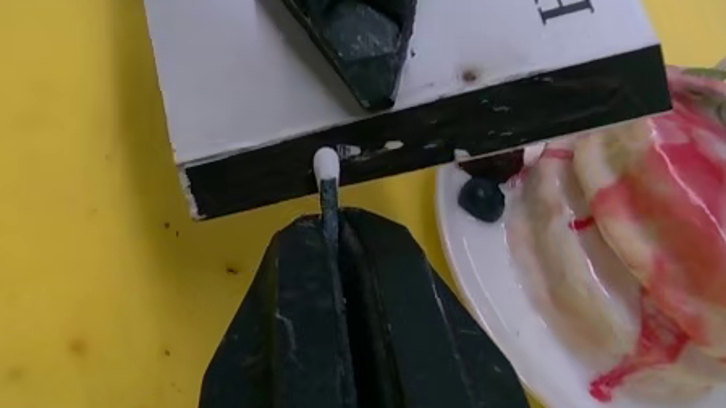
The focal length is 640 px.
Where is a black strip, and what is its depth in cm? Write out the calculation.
Location: (615, 88)
Endpoints: (192, 193), (663, 77)
Size in pixels = √((663 − 192)² + (193 − 77)²) = 485 px
Actual size ≈ 8.3 cm
Depth = focal length × actual size / size in pixels = 640 × 8.3 / 485 = 11.0 cm
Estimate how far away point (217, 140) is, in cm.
11.2
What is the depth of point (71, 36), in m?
0.181
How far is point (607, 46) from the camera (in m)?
0.104
